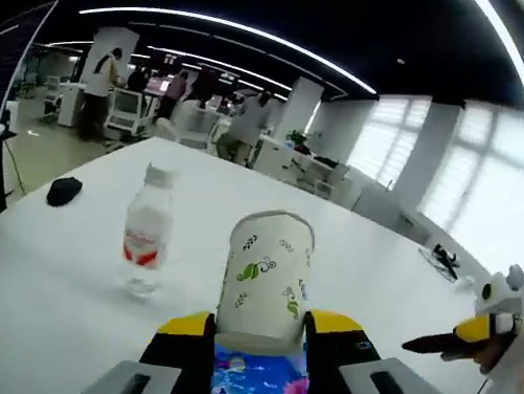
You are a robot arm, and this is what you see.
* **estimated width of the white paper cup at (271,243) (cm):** 4.6
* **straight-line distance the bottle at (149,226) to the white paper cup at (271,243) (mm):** 146
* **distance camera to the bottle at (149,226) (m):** 0.207
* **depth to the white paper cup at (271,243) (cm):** 12.3
